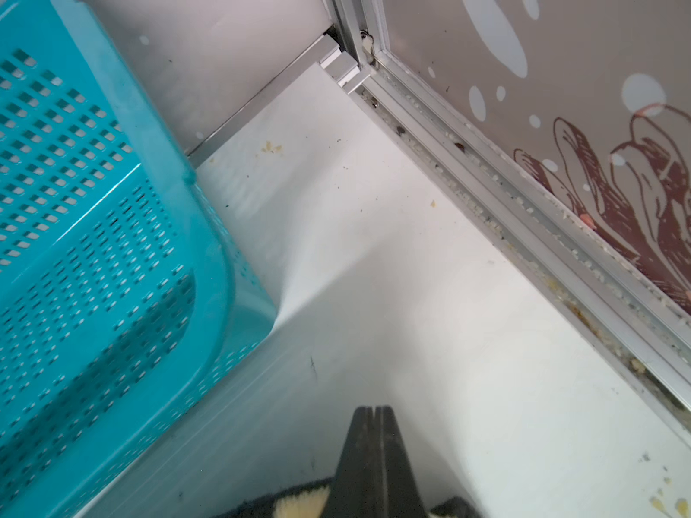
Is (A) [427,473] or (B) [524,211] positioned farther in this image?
(B) [524,211]

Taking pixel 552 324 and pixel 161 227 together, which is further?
pixel 161 227

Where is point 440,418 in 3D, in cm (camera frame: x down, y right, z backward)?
(8.6, 5.5, -16.4)

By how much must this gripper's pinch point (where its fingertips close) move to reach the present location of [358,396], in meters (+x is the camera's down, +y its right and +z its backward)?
(0.029, 0.000, -0.084)

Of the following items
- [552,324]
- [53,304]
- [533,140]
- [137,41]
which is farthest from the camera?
[53,304]

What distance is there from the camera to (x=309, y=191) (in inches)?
8.79

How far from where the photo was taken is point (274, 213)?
22.7 cm

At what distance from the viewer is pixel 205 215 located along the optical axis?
0.108 metres

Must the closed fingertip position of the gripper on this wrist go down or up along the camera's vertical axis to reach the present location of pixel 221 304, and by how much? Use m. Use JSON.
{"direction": "up", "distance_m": 0.036}

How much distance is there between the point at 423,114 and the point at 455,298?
0.520 feet

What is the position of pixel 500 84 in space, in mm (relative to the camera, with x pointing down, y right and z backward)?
(-110, 105, -188)

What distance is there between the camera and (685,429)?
0.137 m

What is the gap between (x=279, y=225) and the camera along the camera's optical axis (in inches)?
8.79

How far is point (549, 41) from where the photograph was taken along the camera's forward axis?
14.2 centimetres

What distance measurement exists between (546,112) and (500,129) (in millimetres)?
45

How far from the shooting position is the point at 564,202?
204mm

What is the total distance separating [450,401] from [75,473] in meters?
0.161

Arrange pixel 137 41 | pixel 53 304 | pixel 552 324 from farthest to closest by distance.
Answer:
pixel 53 304 > pixel 137 41 > pixel 552 324

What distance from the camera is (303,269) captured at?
0.687 ft

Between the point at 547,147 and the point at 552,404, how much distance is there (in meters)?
0.151

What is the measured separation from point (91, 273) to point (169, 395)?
0.231m

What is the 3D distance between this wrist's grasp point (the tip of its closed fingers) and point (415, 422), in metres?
0.088

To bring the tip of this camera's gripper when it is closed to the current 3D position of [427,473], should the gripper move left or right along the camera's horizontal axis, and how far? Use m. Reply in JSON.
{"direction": "right", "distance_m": 0.038}

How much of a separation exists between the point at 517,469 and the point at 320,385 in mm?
118

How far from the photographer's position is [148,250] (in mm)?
251

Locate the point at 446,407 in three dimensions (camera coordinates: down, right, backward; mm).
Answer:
(80, 59, -164)
